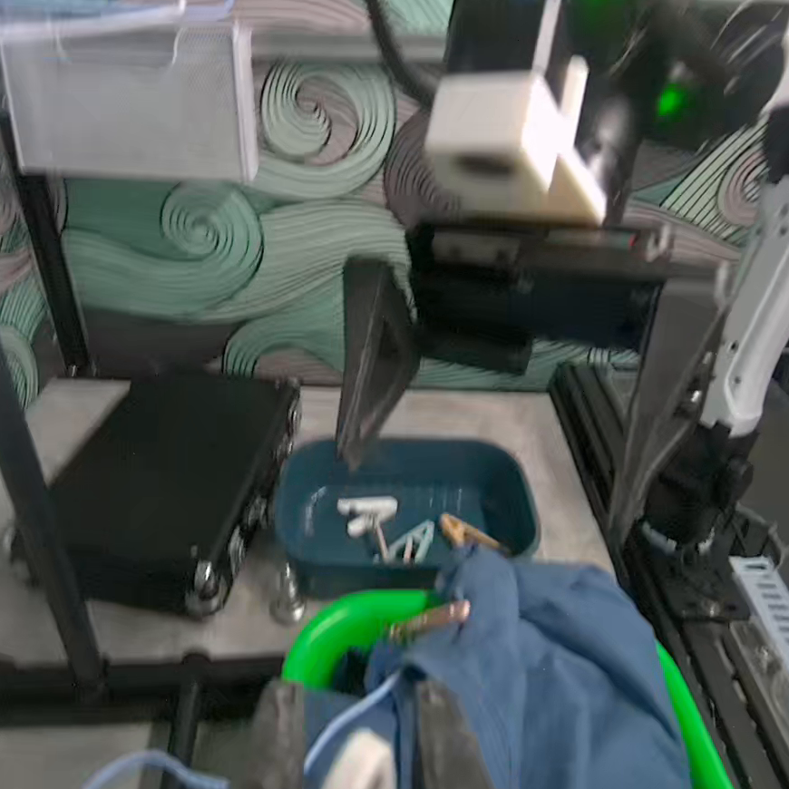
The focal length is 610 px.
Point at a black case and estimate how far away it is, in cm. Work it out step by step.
Location: (165, 489)
Edges: (66, 466), (271, 505)
Apparent size = sqrt((271 - 66)^2 + (505 - 466)^2) = 209 px
Actual size ≈ 21.7 cm
Depth = focal length * actual size / apparent size = 610 * 21.7 / 209 = 63.3 cm
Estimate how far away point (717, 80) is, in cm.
27.4
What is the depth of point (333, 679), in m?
0.441
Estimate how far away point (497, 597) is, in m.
0.399
